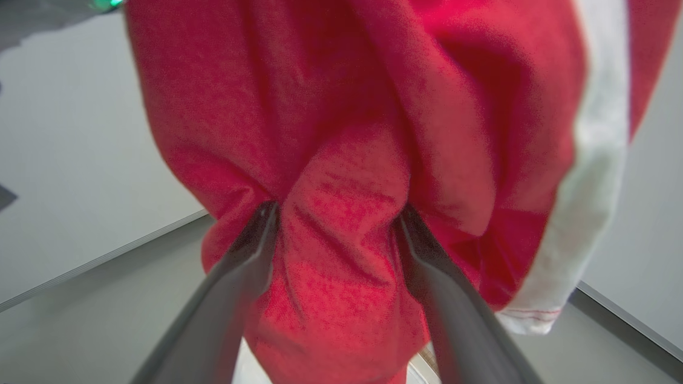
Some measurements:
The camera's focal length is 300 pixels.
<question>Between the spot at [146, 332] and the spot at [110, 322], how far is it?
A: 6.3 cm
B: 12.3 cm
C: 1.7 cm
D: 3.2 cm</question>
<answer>A</answer>
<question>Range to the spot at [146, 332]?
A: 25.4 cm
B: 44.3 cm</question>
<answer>B</answer>
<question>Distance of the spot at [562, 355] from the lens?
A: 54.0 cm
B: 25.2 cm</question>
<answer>A</answer>
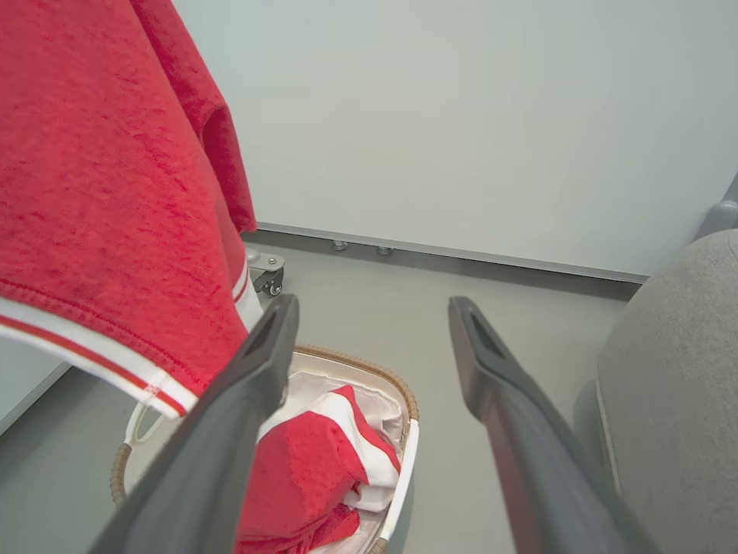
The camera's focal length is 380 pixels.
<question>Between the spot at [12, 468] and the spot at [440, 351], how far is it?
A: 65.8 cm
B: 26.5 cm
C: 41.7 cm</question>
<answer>A</answer>
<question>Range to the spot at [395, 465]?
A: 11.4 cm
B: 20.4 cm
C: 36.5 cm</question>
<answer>C</answer>
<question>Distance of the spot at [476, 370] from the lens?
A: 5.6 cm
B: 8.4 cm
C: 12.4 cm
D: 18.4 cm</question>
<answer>B</answer>
